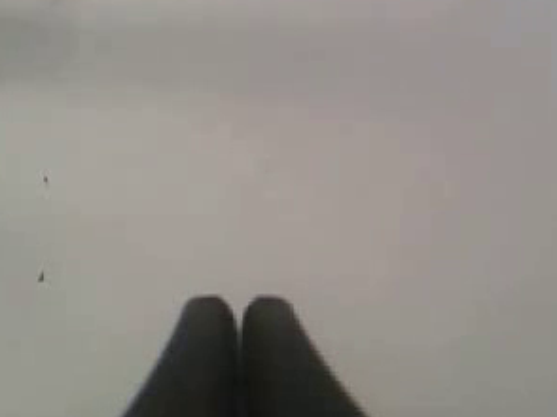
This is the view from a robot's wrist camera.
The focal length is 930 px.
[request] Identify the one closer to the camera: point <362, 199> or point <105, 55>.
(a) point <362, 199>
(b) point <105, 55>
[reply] a
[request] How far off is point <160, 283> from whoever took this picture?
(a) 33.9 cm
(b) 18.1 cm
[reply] a
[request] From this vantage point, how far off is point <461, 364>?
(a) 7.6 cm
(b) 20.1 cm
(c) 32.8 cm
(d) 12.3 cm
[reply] c
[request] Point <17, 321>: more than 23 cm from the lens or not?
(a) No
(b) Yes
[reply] b
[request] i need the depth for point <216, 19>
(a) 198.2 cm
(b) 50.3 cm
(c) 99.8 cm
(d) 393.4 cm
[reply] b
